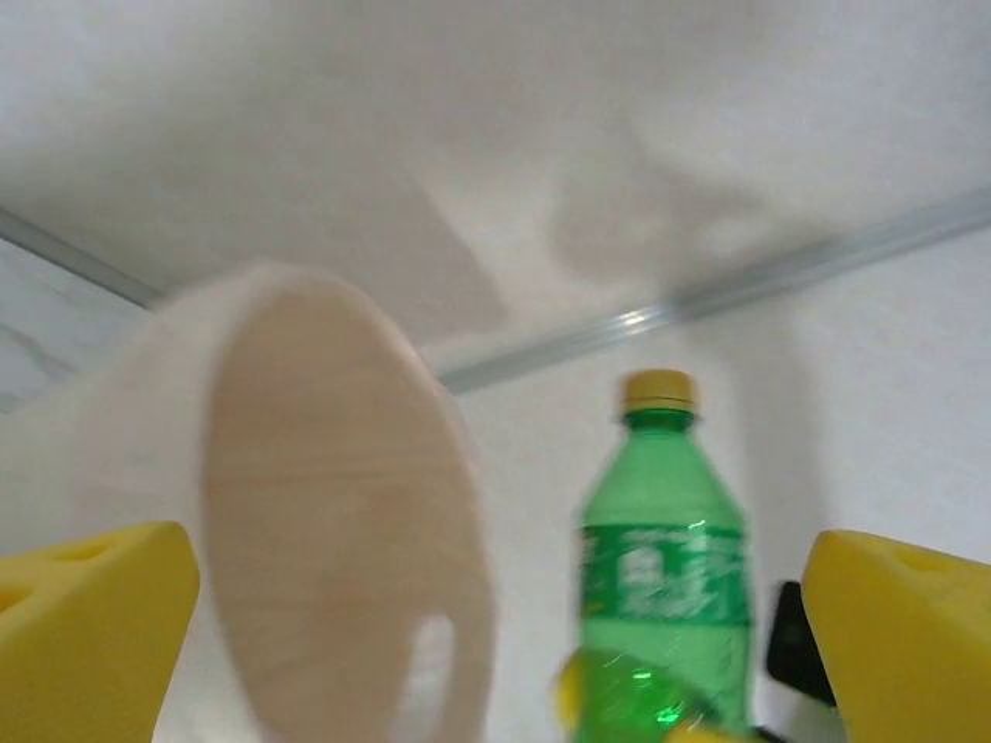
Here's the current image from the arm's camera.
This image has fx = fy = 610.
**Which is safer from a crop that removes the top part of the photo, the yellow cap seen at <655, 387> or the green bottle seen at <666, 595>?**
the green bottle

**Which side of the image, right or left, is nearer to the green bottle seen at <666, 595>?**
right

